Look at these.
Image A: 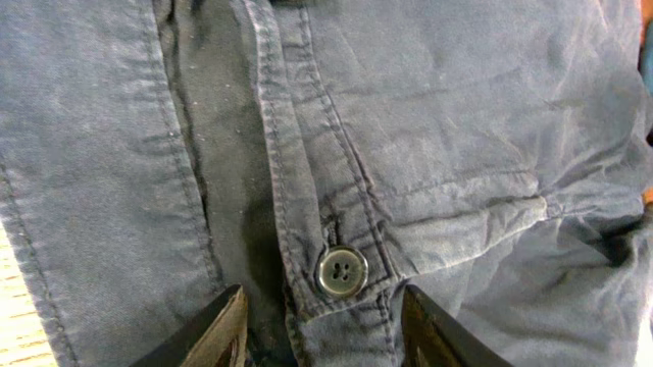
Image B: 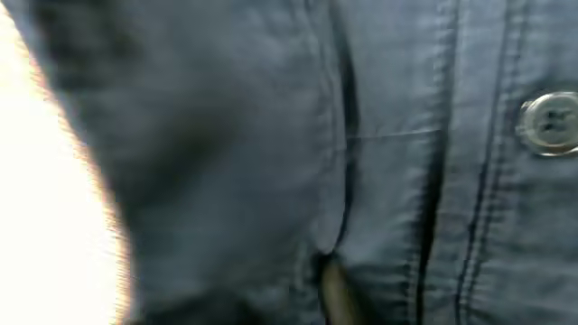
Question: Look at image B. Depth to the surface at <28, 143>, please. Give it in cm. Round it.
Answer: 11

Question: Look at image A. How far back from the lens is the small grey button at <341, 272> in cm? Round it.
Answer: 11

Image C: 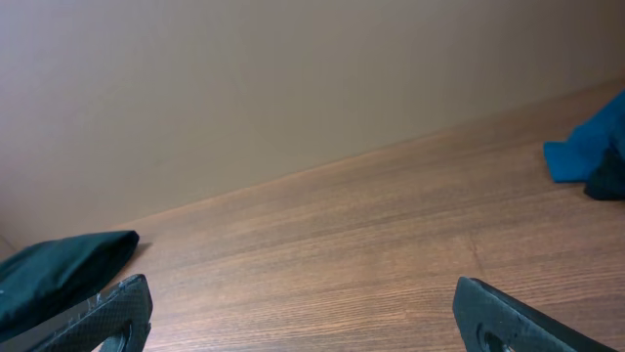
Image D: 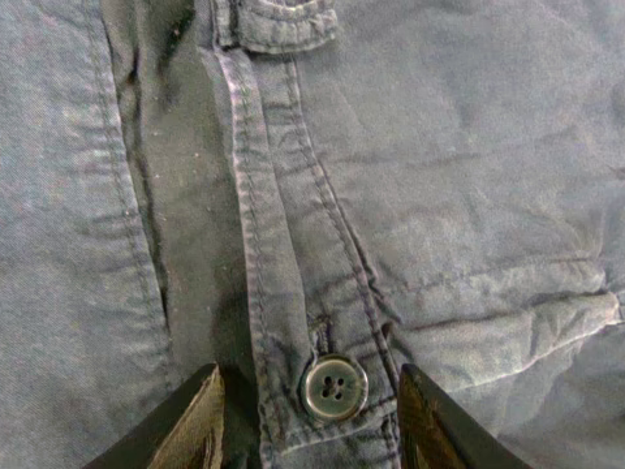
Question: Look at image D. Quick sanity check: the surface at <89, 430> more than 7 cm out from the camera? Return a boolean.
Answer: true

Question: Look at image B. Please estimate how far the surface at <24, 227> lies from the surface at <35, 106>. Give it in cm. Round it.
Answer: 5

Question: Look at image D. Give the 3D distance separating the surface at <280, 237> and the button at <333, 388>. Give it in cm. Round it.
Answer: 4

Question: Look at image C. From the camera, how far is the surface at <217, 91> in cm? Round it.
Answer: 59

